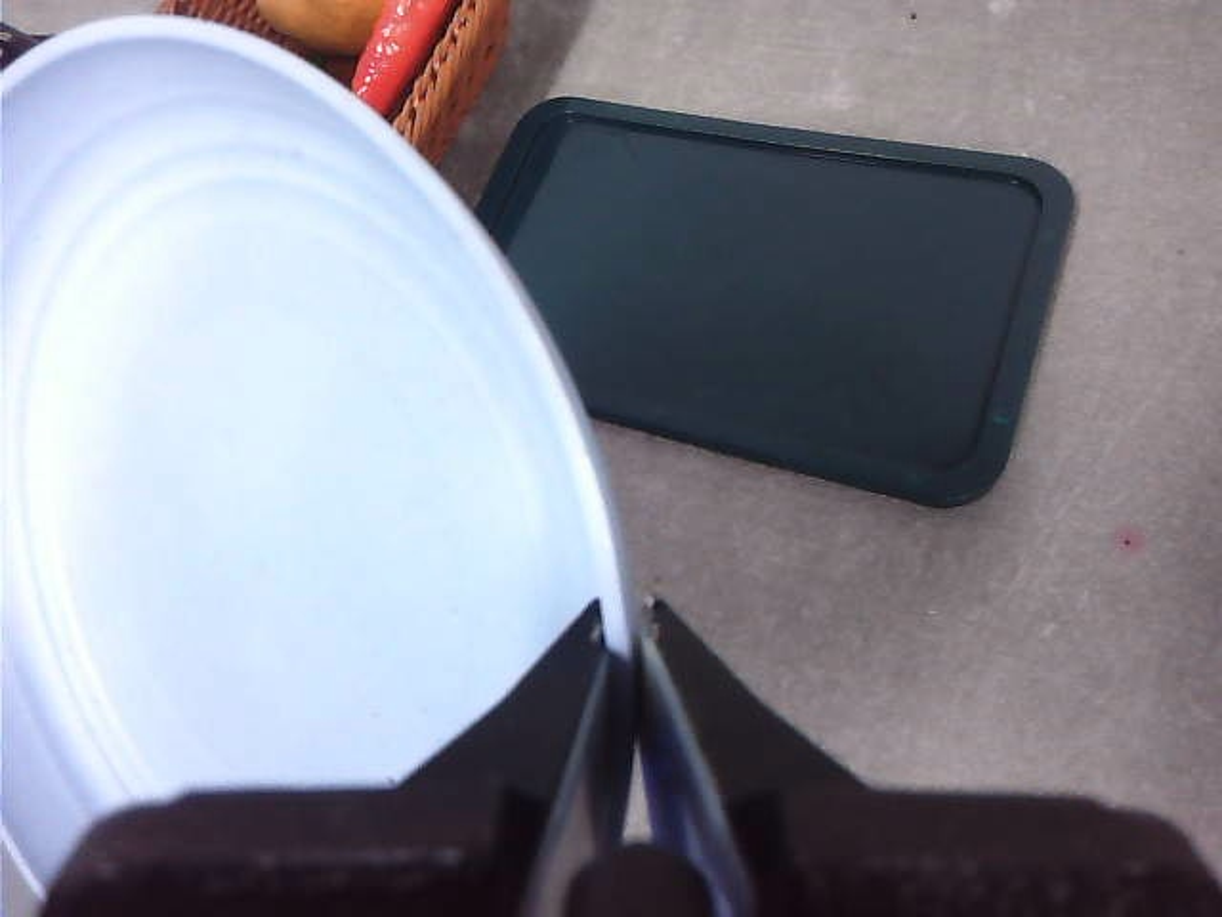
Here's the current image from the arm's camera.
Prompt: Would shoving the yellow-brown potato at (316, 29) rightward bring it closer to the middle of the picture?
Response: yes

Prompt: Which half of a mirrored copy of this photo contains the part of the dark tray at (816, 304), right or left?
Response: left

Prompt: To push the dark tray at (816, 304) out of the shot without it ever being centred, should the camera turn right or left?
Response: left

